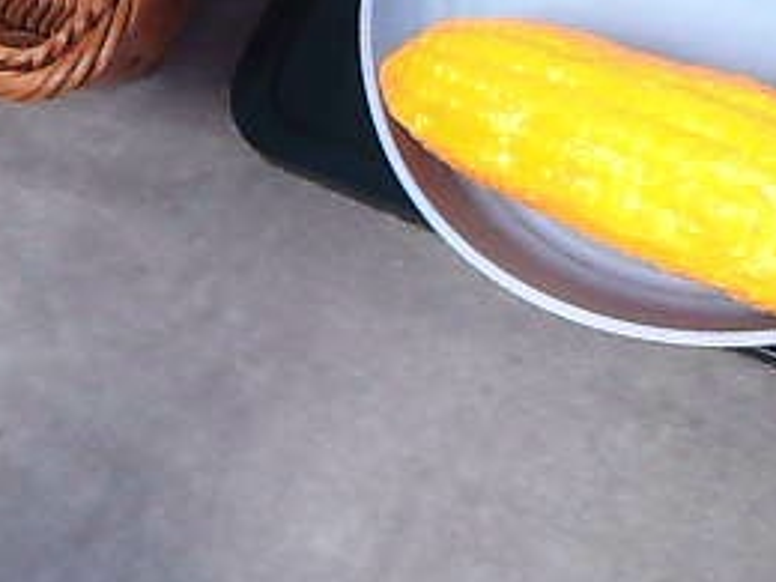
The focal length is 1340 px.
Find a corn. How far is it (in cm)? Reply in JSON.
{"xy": [774, 198], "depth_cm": 27.9}
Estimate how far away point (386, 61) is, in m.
0.348
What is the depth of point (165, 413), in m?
0.383
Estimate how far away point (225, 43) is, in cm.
41.0
